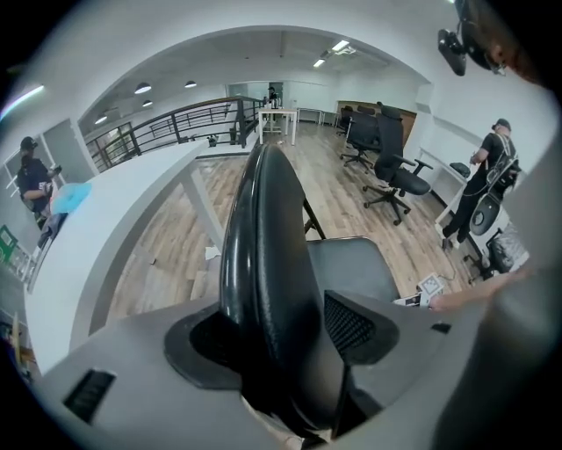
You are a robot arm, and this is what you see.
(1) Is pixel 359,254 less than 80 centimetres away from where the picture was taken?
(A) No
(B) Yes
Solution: (B)
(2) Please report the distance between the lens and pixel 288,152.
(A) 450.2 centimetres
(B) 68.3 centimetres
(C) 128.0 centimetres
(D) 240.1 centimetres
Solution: (D)
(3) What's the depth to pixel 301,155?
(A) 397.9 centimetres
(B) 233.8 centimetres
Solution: (B)
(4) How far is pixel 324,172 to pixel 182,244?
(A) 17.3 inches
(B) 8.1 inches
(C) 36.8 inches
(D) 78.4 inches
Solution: (D)
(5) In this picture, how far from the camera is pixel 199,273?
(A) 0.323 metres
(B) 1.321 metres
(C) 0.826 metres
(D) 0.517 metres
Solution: (C)
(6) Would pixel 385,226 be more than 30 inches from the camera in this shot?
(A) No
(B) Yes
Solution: (B)
